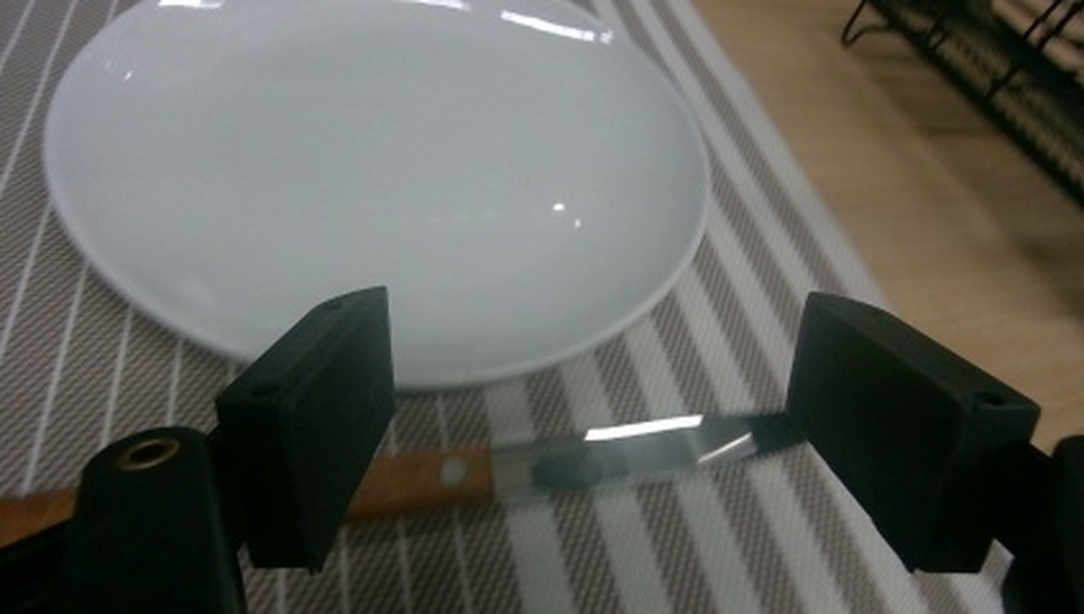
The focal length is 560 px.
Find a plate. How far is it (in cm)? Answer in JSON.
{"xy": [310, 149], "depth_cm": 18.7}
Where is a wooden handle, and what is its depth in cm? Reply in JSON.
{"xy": [423, 479], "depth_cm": 12.5}
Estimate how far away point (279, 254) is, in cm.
16.1
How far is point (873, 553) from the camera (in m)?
0.146
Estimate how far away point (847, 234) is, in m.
0.218
